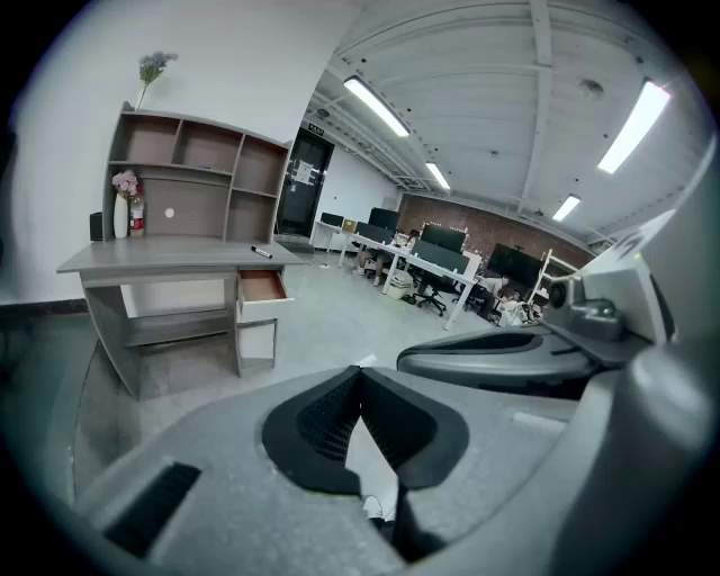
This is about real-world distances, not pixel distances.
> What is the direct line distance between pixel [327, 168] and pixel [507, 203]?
4.76m
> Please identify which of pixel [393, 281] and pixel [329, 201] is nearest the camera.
pixel [393, 281]
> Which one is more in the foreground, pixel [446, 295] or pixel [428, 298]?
pixel [428, 298]
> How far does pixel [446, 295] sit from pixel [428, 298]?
1.31m
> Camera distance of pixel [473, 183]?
3.43m
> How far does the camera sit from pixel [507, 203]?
3.37m
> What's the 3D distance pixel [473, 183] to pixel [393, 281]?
3.46m
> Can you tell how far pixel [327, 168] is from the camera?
3.73m
